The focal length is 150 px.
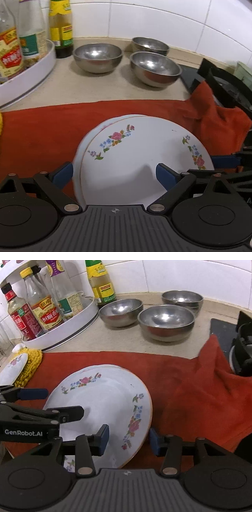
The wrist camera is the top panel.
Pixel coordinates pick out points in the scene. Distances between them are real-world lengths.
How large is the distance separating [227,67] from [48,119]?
67.6cm

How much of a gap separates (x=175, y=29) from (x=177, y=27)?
0.52 inches

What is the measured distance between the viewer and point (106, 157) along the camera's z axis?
0.152 metres

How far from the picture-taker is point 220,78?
1.197ft

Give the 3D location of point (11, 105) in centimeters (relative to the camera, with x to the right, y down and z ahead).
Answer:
(-23.3, -4.6, 22.7)

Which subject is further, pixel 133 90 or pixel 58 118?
pixel 133 90

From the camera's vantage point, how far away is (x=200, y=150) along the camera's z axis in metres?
0.171

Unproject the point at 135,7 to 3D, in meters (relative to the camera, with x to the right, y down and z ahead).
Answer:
(0.036, -0.357, 0.331)

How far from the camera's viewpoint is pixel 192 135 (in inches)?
7.06

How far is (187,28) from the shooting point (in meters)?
0.379

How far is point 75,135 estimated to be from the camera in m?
0.208

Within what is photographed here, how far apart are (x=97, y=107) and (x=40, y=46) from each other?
18.3 cm

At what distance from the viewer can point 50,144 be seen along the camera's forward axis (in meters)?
0.191

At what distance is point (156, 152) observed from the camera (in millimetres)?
170

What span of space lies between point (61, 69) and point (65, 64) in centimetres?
3.1

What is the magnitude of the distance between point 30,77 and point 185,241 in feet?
1.032

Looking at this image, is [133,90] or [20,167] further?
[133,90]

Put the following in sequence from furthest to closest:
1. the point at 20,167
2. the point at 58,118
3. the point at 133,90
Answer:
1. the point at 133,90
2. the point at 58,118
3. the point at 20,167

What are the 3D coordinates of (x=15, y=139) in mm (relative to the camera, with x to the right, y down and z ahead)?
(-177, 19, 184)

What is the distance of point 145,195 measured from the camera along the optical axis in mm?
145

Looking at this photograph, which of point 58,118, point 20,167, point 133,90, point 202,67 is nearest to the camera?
point 20,167

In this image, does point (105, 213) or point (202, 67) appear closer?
point (105, 213)

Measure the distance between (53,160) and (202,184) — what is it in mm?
176
